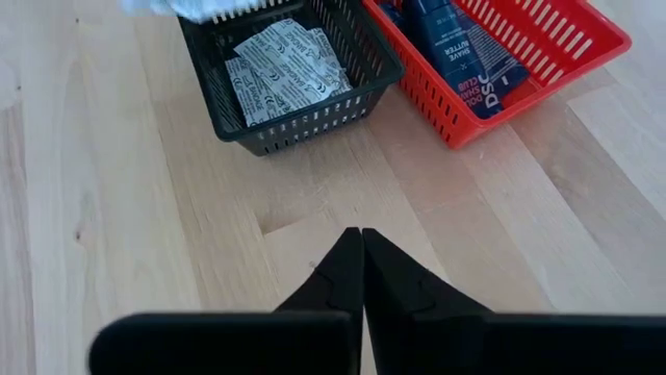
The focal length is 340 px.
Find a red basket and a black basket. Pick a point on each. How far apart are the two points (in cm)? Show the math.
Red basket: pixel (556, 32), depth ≈ 22.3 cm
Black basket: pixel (368, 60), depth ≈ 22.0 cm
Offset across the image ≈ 12.7 cm
Depth offset = 22.3 - 22.0 = 0.3 cm
Distance = √(offset across the image² + depth offset²) = √(12.7² + 0.3²) = 12.7 cm
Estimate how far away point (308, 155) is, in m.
0.23
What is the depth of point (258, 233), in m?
0.21
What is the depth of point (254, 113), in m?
0.24
